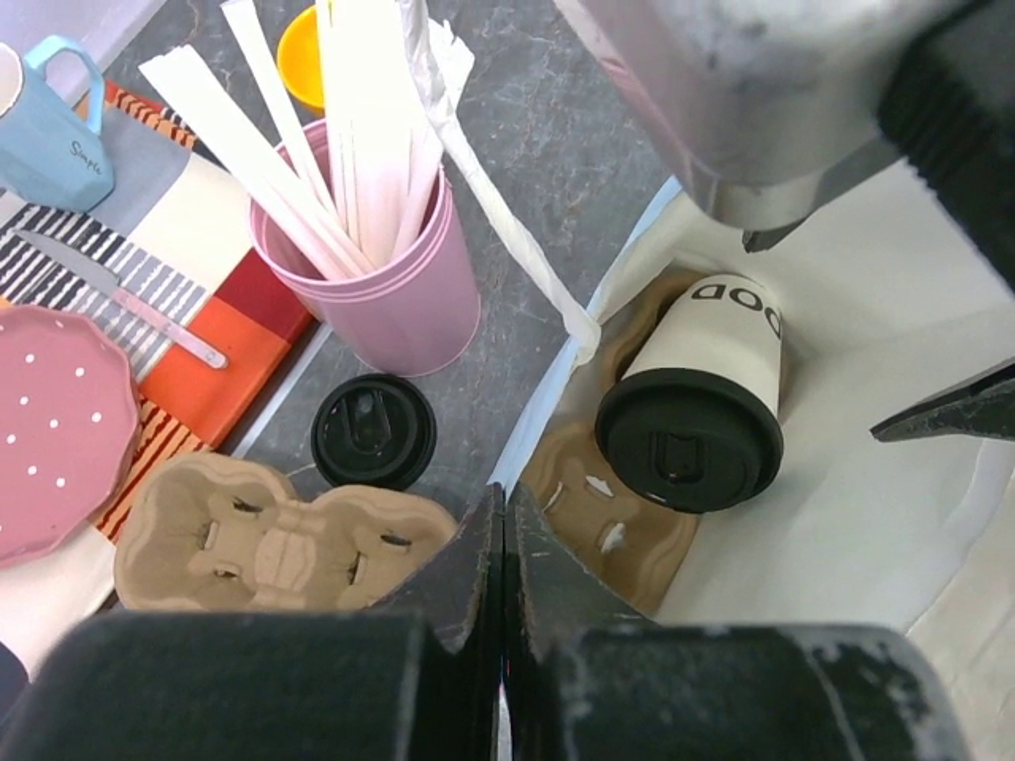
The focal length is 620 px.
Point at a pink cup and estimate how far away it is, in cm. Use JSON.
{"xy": [406, 316], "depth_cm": 37.8}
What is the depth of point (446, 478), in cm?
42.8
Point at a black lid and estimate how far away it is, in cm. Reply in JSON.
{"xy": [375, 427], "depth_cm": 42.5}
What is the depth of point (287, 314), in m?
0.459
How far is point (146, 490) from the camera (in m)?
0.384
